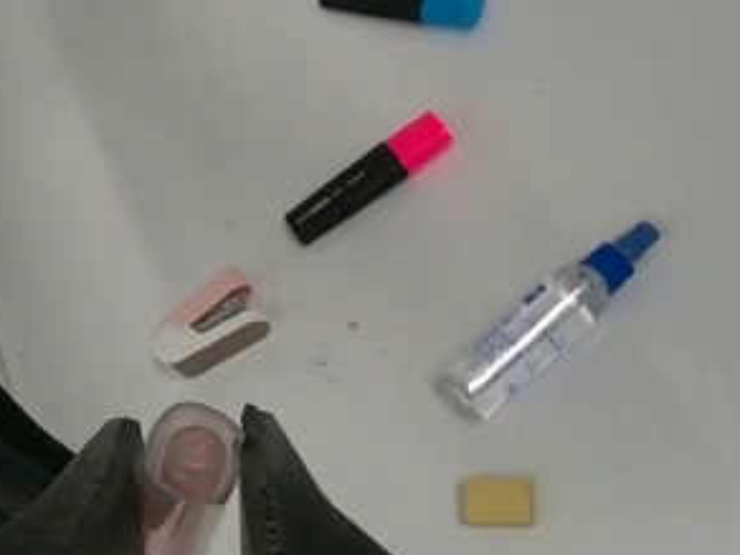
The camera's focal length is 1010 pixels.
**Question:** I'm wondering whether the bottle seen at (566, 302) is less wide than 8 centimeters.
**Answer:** Yes

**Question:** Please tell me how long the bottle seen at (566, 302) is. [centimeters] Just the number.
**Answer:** 13.1

